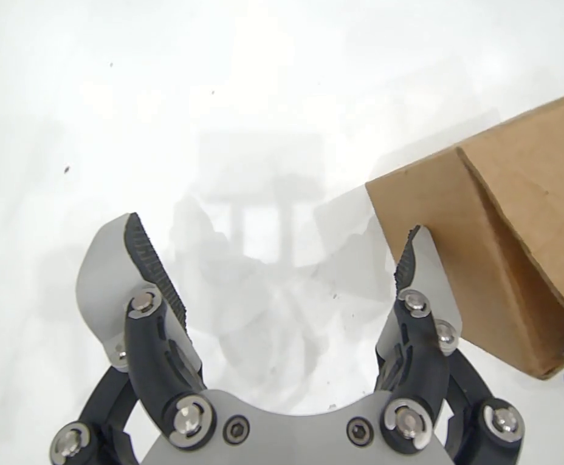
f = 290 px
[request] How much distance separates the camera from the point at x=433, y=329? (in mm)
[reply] 79 mm
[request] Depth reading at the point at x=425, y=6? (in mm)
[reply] 156 mm
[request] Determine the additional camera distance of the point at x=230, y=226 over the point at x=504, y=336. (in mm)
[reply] 62 mm
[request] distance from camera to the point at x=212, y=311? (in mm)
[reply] 155 mm
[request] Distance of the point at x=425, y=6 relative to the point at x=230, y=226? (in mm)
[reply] 169 mm
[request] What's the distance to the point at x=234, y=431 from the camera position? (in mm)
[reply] 61 mm
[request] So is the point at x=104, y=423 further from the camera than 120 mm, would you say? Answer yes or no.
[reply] No
